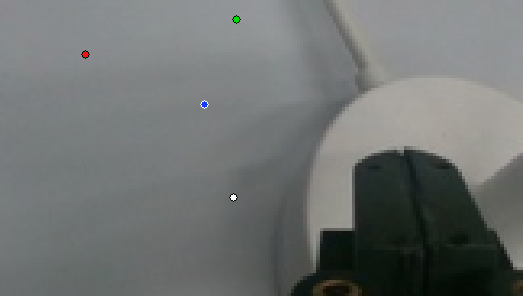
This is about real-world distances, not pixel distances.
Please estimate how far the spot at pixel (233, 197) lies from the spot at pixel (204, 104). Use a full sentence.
Measured point to point, the spot at pixel (233, 197) and the spot at pixel (204, 104) are 3.1cm apart.
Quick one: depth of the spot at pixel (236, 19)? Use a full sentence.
The spot at pixel (236, 19) has a depth from the camera of 19.6cm.
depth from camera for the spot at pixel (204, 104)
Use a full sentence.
The distance between the lens and the spot at pixel (204, 104) is 17.8cm.
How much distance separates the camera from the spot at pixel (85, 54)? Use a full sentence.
Measured from the camera, the spot at pixel (85, 54) is 17.7cm away.
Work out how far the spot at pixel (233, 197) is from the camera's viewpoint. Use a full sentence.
From the lens, the spot at pixel (233, 197) is about 16.5cm away.
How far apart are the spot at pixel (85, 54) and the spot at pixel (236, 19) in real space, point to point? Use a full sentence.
As the crow flies, the spot at pixel (85, 54) to the spot at pixel (236, 19) is 4.9cm.
